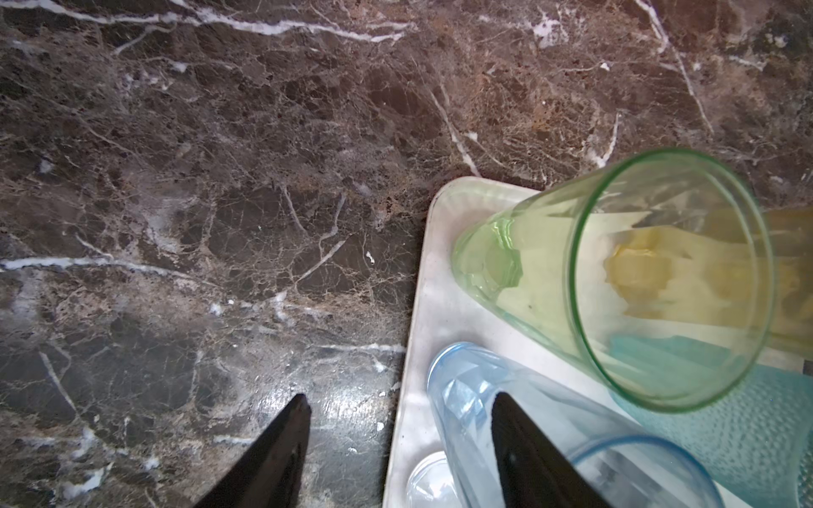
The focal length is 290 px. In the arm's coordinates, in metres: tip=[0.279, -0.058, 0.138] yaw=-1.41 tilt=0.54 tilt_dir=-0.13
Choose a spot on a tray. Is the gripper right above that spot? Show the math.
Tray: at (450, 320)
Spot straight below the gripper: (367, 324)
Gap right in the picture ~ 0.065 m
Gap up in the picture ~ 0.002 m
Picture right, in the arm's axes = (cos(yaw), sin(yaw)) = (cos(-1.41), sin(-1.41)) = (0.160, -0.987)
Picture up, in the arm's axes = (-sin(yaw), cos(yaw)) = (0.987, 0.160)
Move = gap right * picture right + gap up * picture up = 0.065 * (0.160, -0.987) + 0.002 * (0.987, 0.160) = (0.012, -0.064) m
Goal = tip + move = (0.279, -0.058) + (0.012, -0.064) = (0.291, -0.122) m
Distance to move = sqrt(0.012**2 + (-0.064)**2) = 0.065 m
Lined up (within 0.02 m)? 0.065 >= 0.02, so no
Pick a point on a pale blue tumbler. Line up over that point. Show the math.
Pale blue tumbler: at (673, 480)
Spot straight below the gripper: (367, 324)
Gap right in the picture ~ 0.104 m
Gap up in the picture ~ -0.031 m
Picture right, in the arm's axes = (cos(yaw), sin(yaw)) = (cos(-1.41), sin(-1.41)) = (0.160, -0.987)
Picture up, in the arm's axes = (-sin(yaw), cos(yaw)) = (0.987, 0.160)
Move = gap right * picture right + gap up * picture up = 0.104 * (0.160, -0.987) + (-0.031) * (0.987, 0.160) = (-0.014, -0.108) m
Goal = tip + move = (0.279, -0.058) + (-0.014, -0.108) = (0.265, -0.166) m
Distance to move = sqrt((-0.014)**2 + (-0.108)**2) = 0.109 m
Lined up before moving (within 0.02 m)? 0.109 >= 0.02, so no
